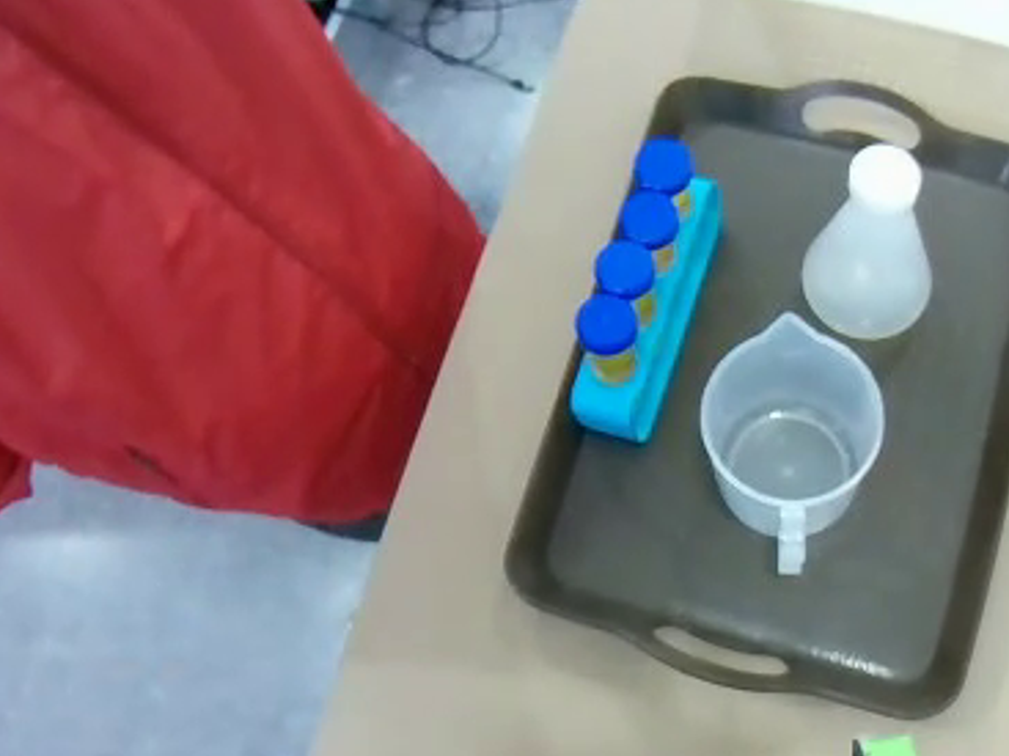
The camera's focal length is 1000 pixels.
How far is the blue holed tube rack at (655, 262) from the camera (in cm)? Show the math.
Real span: about 17.2 cm
Edges: (596, 430), (689, 157)
Apparent span = sqrt((689 - 596)^2 + (430 - 157)^2) = 288 px
Distance = focal length * real span / apparent span = 1000 * 17.2 / 288 = 59.7 cm
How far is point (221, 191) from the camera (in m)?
0.556
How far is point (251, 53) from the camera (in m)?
0.530
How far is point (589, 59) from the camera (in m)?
0.717
